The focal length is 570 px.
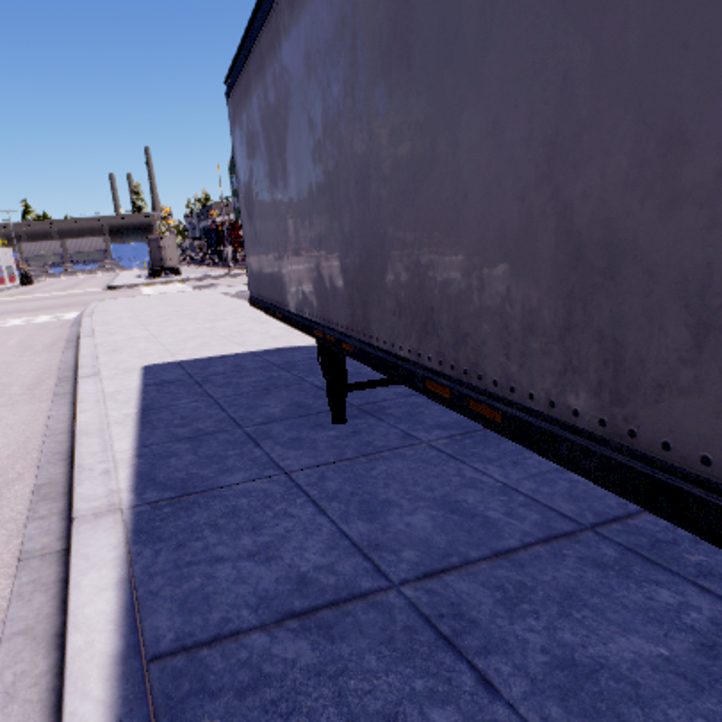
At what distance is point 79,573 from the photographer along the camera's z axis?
9.72 ft

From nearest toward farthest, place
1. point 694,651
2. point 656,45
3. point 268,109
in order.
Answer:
point 656,45
point 694,651
point 268,109

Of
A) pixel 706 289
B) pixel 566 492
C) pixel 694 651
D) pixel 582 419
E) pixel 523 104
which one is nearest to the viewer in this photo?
pixel 706 289

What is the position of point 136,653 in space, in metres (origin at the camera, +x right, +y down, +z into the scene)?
(-1.00, 1.30, 2.29)

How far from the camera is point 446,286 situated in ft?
8.92

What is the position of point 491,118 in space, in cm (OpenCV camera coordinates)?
(46, -86, 228)

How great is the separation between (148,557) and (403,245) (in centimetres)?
228

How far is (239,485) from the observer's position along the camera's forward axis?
4144 millimetres

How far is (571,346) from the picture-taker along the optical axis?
196 cm

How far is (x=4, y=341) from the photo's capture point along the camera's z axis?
16.0m

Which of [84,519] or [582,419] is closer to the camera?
[582,419]

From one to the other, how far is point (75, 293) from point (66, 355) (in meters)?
32.1

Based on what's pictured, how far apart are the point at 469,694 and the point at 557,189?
5.95 ft

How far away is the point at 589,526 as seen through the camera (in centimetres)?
333

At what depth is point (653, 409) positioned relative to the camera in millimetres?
1661

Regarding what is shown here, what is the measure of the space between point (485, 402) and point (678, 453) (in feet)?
2.98

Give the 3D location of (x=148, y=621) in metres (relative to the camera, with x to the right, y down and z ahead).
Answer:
(-1.04, 1.27, 2.56)

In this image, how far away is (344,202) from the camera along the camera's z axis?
12.8 ft

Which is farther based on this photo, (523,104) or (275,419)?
(275,419)

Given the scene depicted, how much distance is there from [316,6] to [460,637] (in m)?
3.87

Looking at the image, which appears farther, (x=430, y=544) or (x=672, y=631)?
(x=430, y=544)

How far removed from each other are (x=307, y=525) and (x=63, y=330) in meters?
16.9

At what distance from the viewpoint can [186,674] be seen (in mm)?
2192
